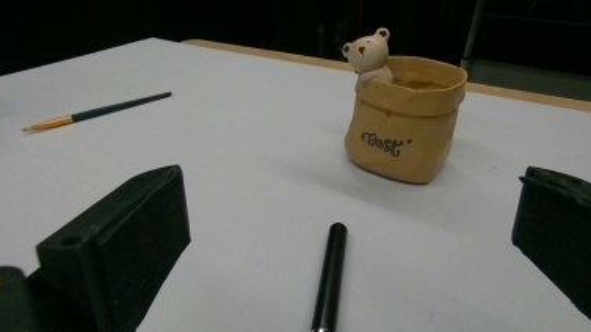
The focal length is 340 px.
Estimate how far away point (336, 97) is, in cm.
40.9
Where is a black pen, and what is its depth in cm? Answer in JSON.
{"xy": [329, 282], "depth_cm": 17.3}
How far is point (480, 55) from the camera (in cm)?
154.8
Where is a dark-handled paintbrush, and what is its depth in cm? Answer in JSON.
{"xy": [97, 111], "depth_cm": 37.3}
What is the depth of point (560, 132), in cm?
33.0
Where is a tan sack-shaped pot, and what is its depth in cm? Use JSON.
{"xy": [403, 124], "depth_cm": 23.2}
